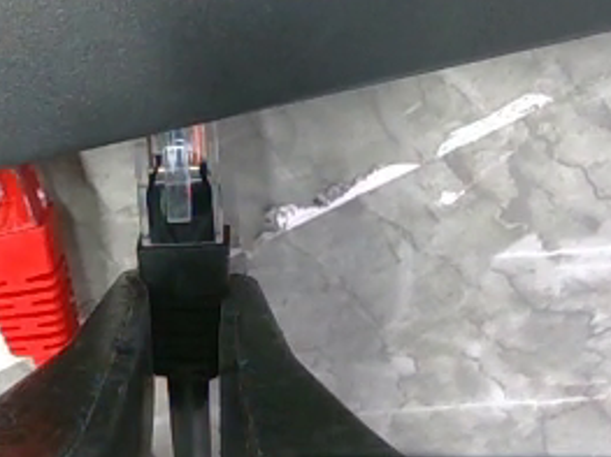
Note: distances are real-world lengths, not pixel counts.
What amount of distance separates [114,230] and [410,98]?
5.2 centimetres

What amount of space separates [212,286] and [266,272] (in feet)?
0.070

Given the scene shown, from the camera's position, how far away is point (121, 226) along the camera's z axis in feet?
0.483

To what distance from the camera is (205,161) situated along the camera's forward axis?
0.127 metres

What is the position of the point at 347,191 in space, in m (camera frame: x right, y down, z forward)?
(0.006, -0.006, 0.147)

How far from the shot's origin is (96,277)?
151mm

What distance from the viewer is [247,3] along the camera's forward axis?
0.359ft

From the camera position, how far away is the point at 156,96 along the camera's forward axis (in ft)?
0.372

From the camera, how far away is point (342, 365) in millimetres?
161

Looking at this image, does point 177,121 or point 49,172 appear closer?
point 177,121

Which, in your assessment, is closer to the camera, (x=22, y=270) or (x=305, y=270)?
(x=22, y=270)

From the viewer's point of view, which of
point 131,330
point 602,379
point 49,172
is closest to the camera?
point 131,330

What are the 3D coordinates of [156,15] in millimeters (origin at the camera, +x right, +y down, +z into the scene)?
(-18, -26, 109)

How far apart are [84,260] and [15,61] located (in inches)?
1.86

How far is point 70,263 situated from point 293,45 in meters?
0.060

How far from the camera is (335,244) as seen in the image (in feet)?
0.496

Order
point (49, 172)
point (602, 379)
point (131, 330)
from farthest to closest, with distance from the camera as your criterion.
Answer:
point (602, 379)
point (49, 172)
point (131, 330)

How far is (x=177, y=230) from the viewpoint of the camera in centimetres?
13.0

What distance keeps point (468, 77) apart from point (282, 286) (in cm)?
4.5

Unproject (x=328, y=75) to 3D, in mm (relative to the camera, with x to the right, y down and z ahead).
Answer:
(3, -19, 114)

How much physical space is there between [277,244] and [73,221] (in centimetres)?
3.4

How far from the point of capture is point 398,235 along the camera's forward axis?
0.151 m
